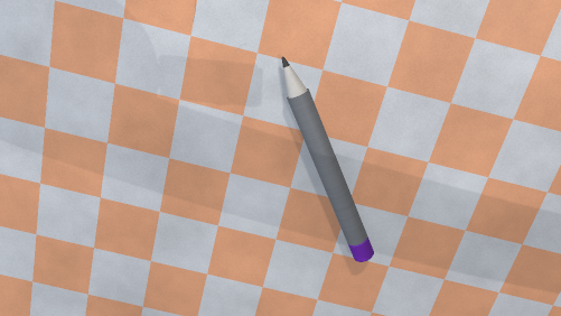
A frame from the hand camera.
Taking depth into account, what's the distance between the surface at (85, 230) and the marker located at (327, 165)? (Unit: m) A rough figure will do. 0.16 metres
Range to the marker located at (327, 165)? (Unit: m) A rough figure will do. 0.29 metres
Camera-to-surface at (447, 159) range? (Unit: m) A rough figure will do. 0.30 metres
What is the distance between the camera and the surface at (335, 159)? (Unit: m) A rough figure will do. 0.29 metres
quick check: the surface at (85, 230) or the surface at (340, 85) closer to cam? the surface at (340, 85)
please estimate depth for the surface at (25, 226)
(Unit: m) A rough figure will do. 0.33 metres
